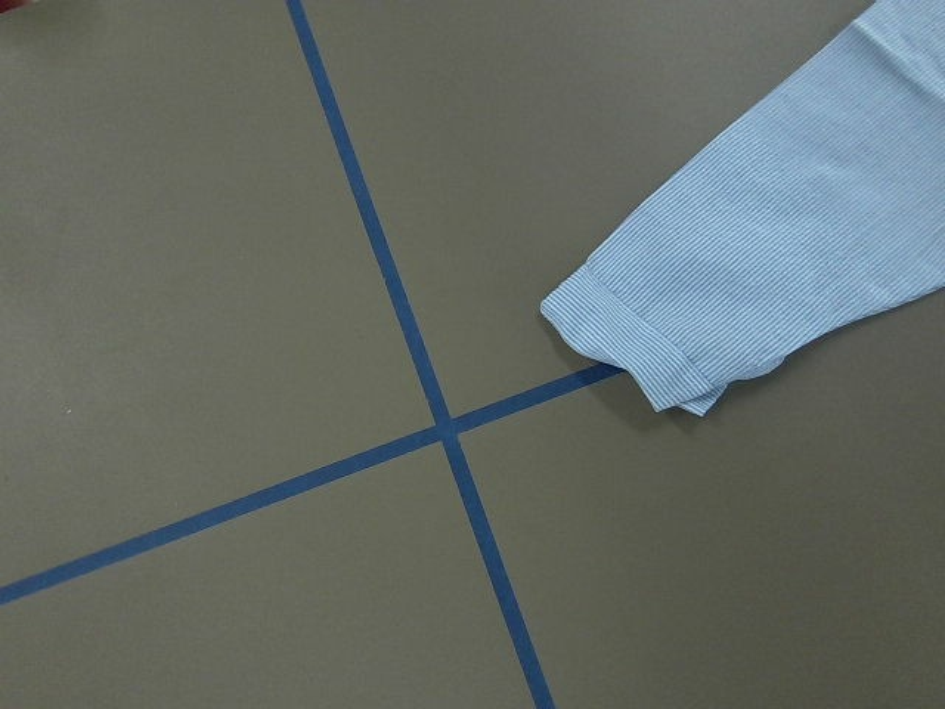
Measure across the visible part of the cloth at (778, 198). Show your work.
Real span ≈ 14.4 cm
Opposite edges: (723, 133), (875, 312)
Apparent span = √((875 − 723)² + (312 − 133)²) = 235 px
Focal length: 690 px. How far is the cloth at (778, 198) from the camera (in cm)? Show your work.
Depth = focal length × real span / apparent span = 690 × 14.4 / 235 = 42.3 cm
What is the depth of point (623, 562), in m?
0.392
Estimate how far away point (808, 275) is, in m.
0.413
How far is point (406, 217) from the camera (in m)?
0.444
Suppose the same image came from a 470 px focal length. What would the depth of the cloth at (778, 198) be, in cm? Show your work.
Depth = focal length × real span / apparent span = 470 × 14.4 / 235 = 28.8 cm
